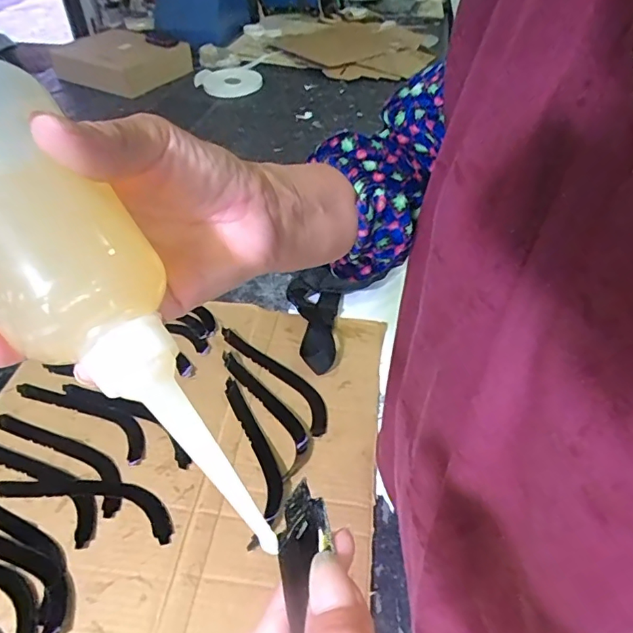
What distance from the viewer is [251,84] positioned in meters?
1.513

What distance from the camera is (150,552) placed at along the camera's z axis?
0.486m

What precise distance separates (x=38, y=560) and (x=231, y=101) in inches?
50.61

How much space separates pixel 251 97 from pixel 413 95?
124.5 centimetres

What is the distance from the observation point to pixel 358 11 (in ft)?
6.655

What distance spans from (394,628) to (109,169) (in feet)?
1.545

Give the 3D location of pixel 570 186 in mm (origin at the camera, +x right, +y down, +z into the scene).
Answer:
(104, -53, 202)

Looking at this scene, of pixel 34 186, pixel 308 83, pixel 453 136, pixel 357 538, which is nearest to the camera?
pixel 34 186

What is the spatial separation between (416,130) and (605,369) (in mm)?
210

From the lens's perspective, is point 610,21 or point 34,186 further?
point 610,21

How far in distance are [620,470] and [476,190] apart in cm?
13.9

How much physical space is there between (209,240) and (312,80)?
59.05 inches

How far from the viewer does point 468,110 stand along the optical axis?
25.3 centimetres

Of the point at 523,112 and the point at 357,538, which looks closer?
the point at 523,112

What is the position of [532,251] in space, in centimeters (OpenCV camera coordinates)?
(9.6, -2.9, 21.9)

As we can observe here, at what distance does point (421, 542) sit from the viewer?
13.43 inches

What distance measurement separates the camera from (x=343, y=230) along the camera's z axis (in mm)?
281

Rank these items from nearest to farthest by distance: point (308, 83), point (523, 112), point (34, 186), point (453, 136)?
1. point (34, 186)
2. point (523, 112)
3. point (453, 136)
4. point (308, 83)

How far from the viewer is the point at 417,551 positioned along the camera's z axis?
0.354 m

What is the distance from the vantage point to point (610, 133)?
0.613 ft

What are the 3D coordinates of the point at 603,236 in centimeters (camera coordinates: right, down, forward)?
(11.2, -3.1, 19.3)

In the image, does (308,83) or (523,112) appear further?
(308,83)

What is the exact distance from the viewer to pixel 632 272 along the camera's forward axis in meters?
0.183
